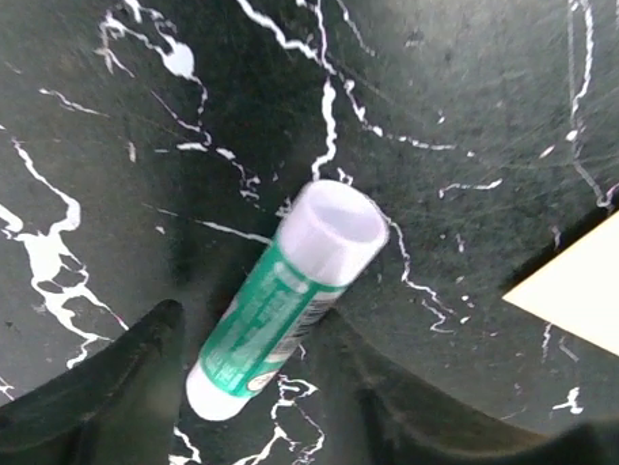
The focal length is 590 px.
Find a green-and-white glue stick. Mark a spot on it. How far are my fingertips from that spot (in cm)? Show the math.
Where the fingertips would meet: pixel (246, 313), depth ~ 14.9 cm
Green-and-white glue stick: pixel (281, 299), depth ~ 12.9 cm
Forward = object depth - fingertip depth = 12.9 - 14.9 = -2.0 cm
Right of the fingertips ~ 0.8 cm
Down from the fingertips ~ -0.5 cm
Total distance = sqrt(forward**2 + right**2 + down**2) = sqrt((-2.0)**2 + 0.8**2 + (-0.5)**2) = 2.2 cm
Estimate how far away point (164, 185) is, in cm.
12.9
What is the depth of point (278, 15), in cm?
10.3
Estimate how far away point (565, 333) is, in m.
0.16
